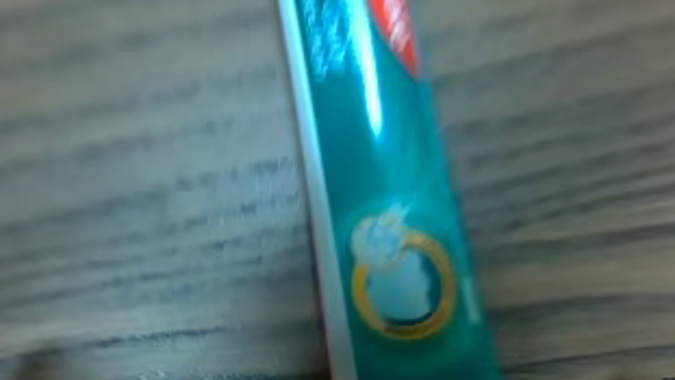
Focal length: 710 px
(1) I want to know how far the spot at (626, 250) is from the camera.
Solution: About 121 millimetres
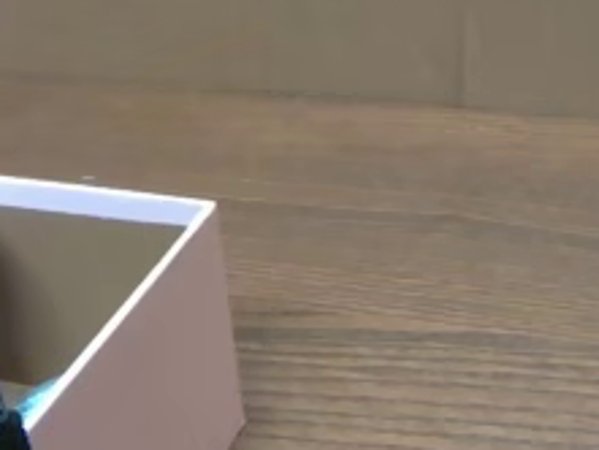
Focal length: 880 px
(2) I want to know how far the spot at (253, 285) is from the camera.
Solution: About 460 millimetres
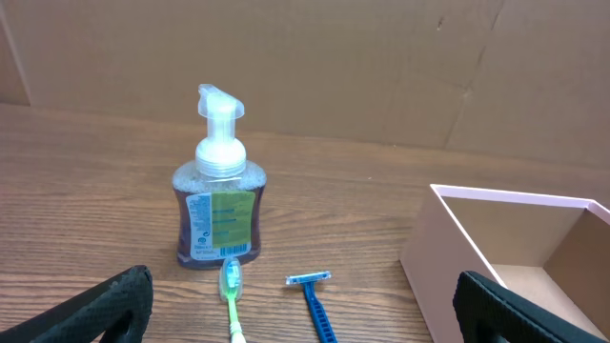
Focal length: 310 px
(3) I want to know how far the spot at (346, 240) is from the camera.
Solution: About 363 millimetres
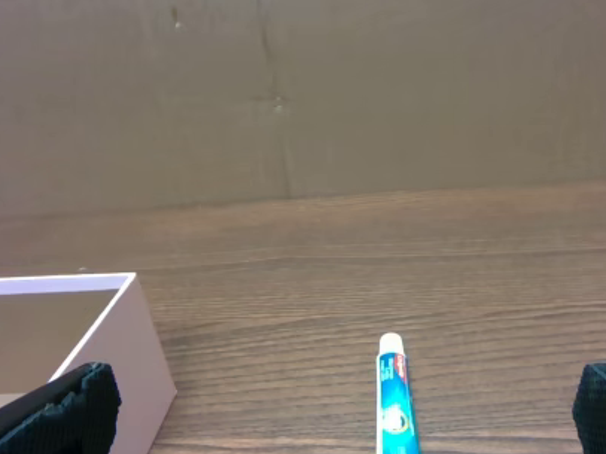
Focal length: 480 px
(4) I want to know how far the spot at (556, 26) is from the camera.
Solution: About 509 millimetres
